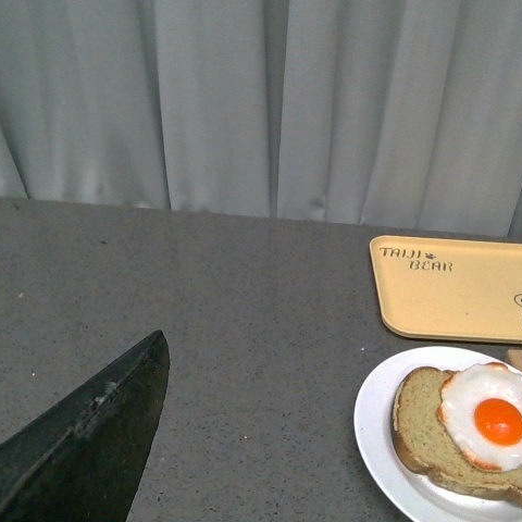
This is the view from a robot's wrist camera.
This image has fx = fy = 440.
[request] Which vertical edge of the frame is the closest one to the plate located at (420,499), left or right?
[reply] Right.
[request] Scanning the camera image from right to left, does the slice located at (424,446) show up later than the gripper?
[reply] No.
